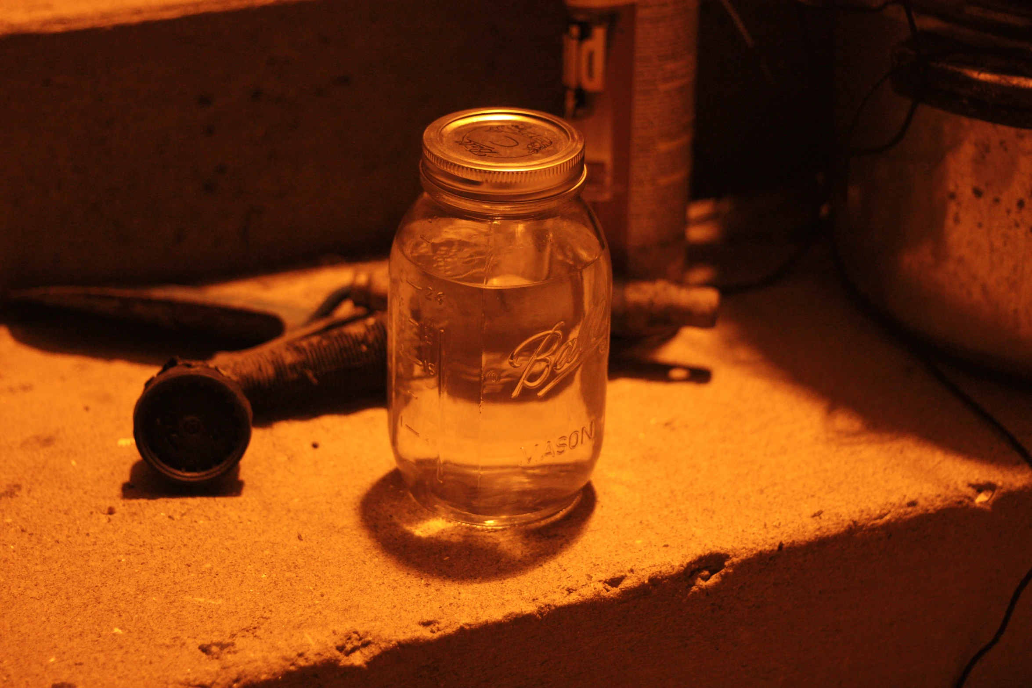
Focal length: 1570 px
> Please tell me the depth of the metal jar lid seen at x=503, y=155 as seen from the camera. In m, please. No need to be exact. Just the number.
0.65
> For the spot at pixel x=485, y=274 and the spot at pixel x=80, y=70, which is farther from the camera?
spot at pixel x=80, y=70
> So how far away from us is the spot at pixel x=505, y=380 in this picture, in m? No need to be exact. Just the number.
0.69
> Is the spot at pixel x=475, y=264 more distant from the camera than 1 meter?
no
> Find the distance between the glass mason jar seen at x=499, y=322 and the camera. In m, please. No need to be exact. Just the number.
0.69
> What's the 3D distance the glass mason jar seen at x=499, y=322 to the metal jar lid seen at x=503, y=155, in m? No need to be exact. Just the number.
0.08
